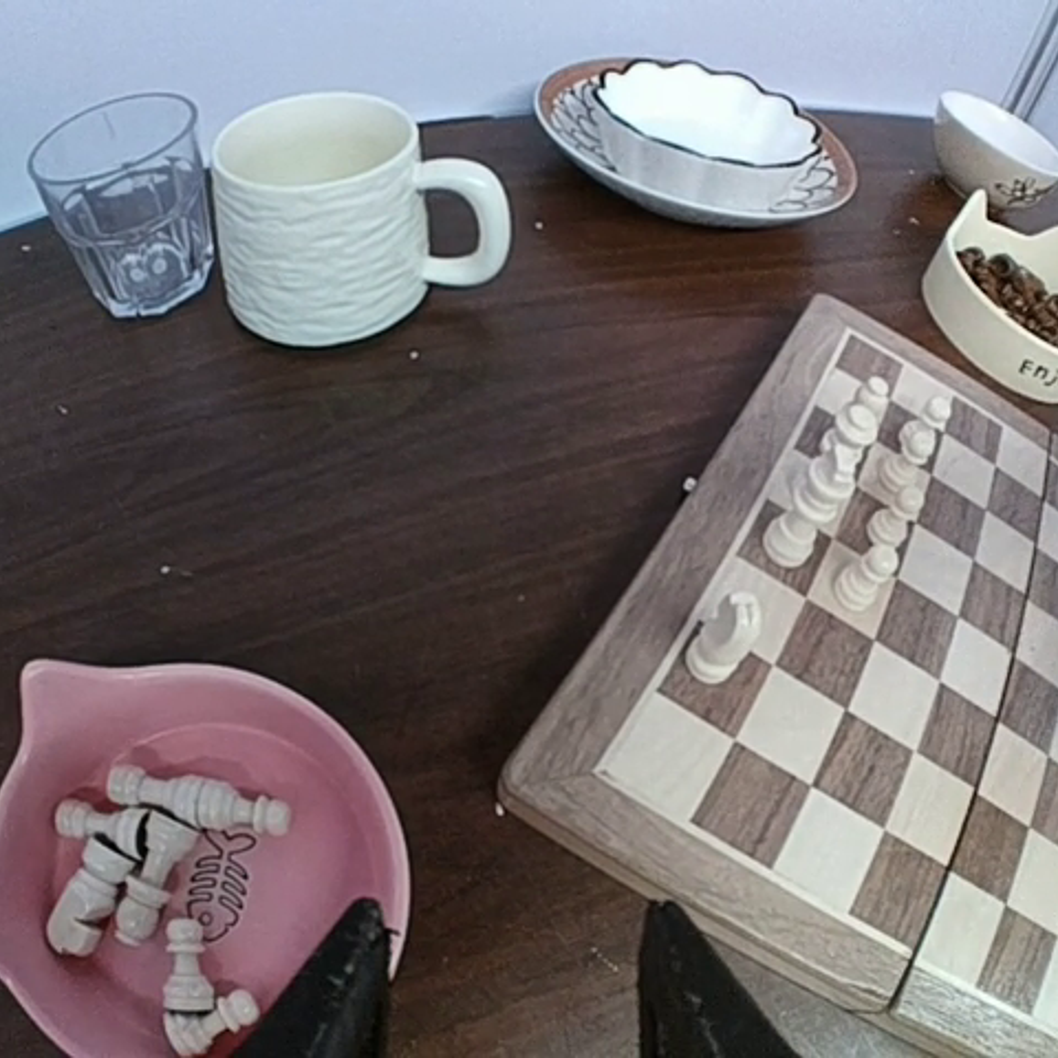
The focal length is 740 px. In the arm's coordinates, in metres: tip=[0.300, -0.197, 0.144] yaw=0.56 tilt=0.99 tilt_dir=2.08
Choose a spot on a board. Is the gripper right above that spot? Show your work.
Board: pixel (898, 810)
Spot straight below the gripper: (483, 954)
Gap right in the image: about 0.133 m
Gap up in the image: about 0.037 m
Image right, in the arm's axes = (cos(yaw), sin(yaw)) = (cos(0.56), sin(0.56)) = (0.847, 0.531)
Image up, in the arm's axes = (-sin(yaw), cos(yaw)) = (-0.531, 0.847)
Move = gap right * image right + gap up * image up = 0.133 * (0.847, 0.531) + 0.037 * (-0.531, 0.847) = (0.093, 0.102) m
Goal = tip + move = (0.300, -0.197) + (0.093, 0.102) = (0.393, -0.095) m
Distance to move = sqrt(0.093^2 + 0.102^2) = 0.138 m
Lined up (within 0.02 m)? 0.138 >= 0.02, so no
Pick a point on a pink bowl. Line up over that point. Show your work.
Pink bowl: pixel (265, 898)
Spot straight below the gripper: (483, 954)
Gap right in the image: about -0.067 m
Gap up in the image: about 0.012 m
Image right, in the arm's axes = (cos(yaw), sin(yaw)) = (cos(0.56), sin(0.56)) = (0.847, 0.531)
Image up, in the arm's axes = (-sin(yaw), cos(yaw)) = (-0.531, 0.847)
Move = gap right * image right + gap up * image up = -0.067 * (0.847, 0.531) + 0.012 * (-0.531, 0.847) = (-0.063, -0.025) m
Goal = tip + move = (0.300, -0.197) + (-0.063, -0.025) = (0.237, -0.222) m
Distance to move = sqrt((-0.063)^2 + (-0.025)^2) = 0.068 m
Already lined up (within 0.02 m)? 0.068 >= 0.02, so no
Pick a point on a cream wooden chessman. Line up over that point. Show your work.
Cream wooden chessman: pixel (203, 803)
Spot straight below the gripper: (483, 954)
Gap right in the image: about -0.085 m
Gap up in the image: about 0.037 m
Image right, in the arm's axes = (cos(yaw), sin(yaw)) = (cos(0.56), sin(0.56)) = (0.847, 0.531)
Image up, in the arm's axes = (-sin(yaw), cos(yaw)) = (-0.531, 0.847)
Move = gap right * image right + gap up * image up = -0.085 * (0.847, 0.531) + 0.037 * (-0.531, 0.847) = (-0.092, -0.014) m
Goal = tip + move = (0.300, -0.197) + (-0.092, -0.014) = (0.208, -0.211) m
Distance to move = sqrt((-0.092)^2 + (-0.014)^2) = 0.093 m
Already lined up (within 0.02 m)? 0.093 >= 0.02, so no
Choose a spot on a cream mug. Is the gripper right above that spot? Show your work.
Cream mug: pixel (349, 199)
Spot straight below the gripper: (483, 954)
Gap right in the image: about -0.063 m
Gap up in the image: about 0.251 m
Image right, in the arm's axes = (cos(yaw), sin(yaw)) = (cos(0.56), sin(0.56)) = (0.847, 0.531)
Image up, in the arm's axes = (-sin(yaw), cos(yaw)) = (-0.531, 0.847)
Move = gap right * image right + gap up * image up = -0.063 * (0.847, 0.531) + 0.251 * (-0.531, 0.847) = (-0.187, 0.179) m
Goal = tip + move = (0.300, -0.197) + (-0.187, 0.179) = (0.113, -0.018) m
Distance to move = sqrt((-0.187)^2 + 0.179^2) = 0.259 m
Lined up (within 0.02 m)? 0.259 >= 0.02, so no
